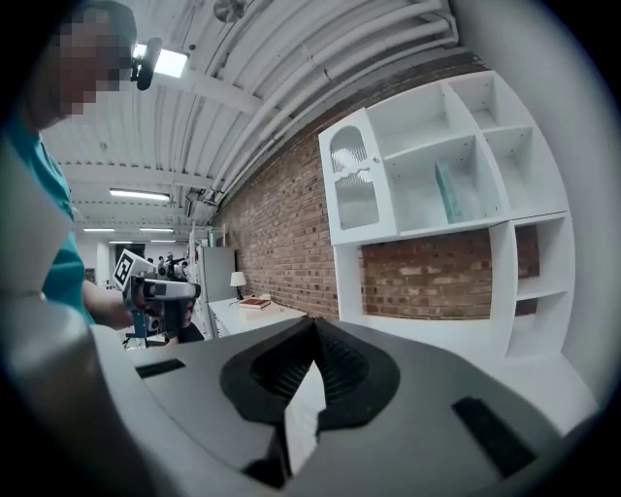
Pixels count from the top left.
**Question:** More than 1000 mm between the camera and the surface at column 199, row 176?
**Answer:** Yes

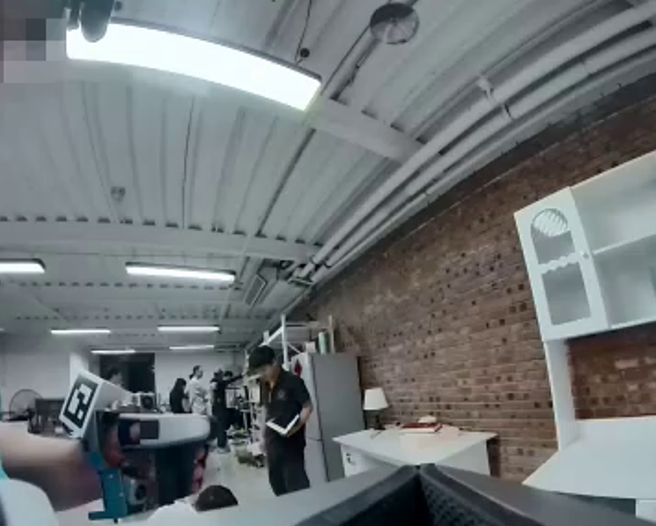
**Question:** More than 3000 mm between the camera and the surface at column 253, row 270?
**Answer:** Yes

